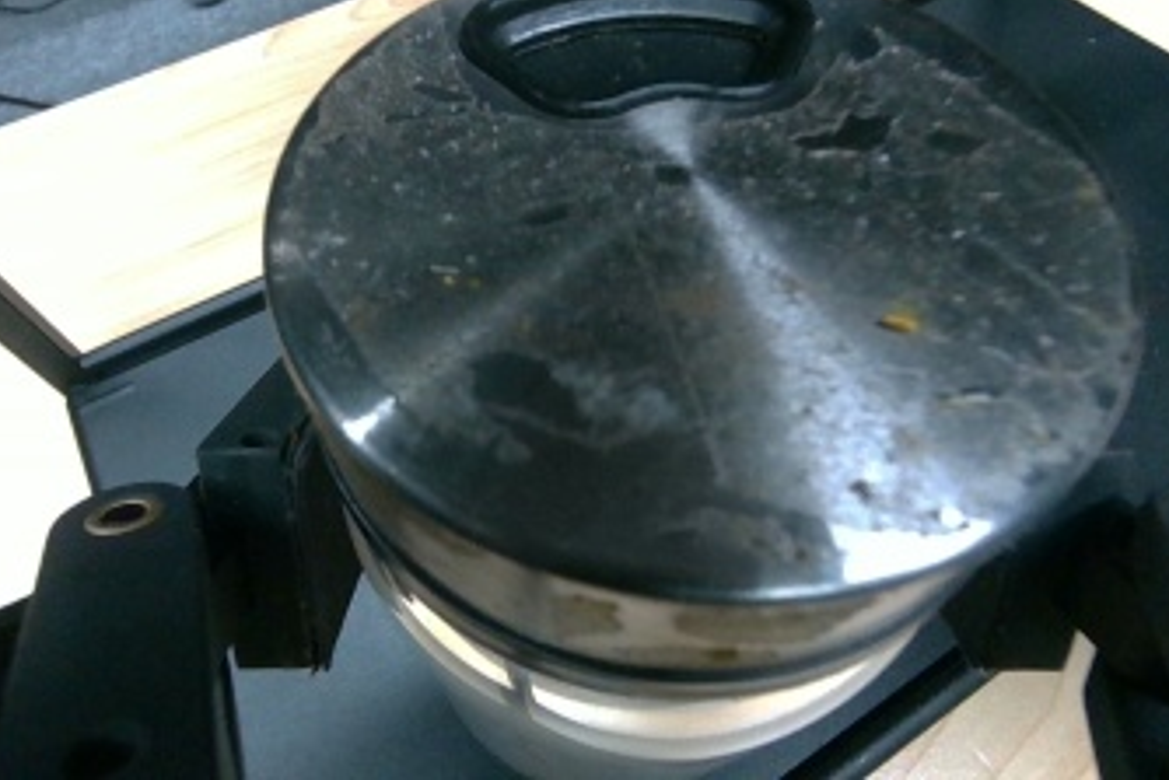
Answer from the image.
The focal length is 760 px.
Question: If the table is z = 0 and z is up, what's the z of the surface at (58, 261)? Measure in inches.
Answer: It's 0.0 inches up.

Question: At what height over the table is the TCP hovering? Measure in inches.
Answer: The drop is 3.7 inches.

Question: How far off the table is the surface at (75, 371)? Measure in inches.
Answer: It's 0.7 inches up.

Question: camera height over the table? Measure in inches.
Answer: It's 7.6 inches up.

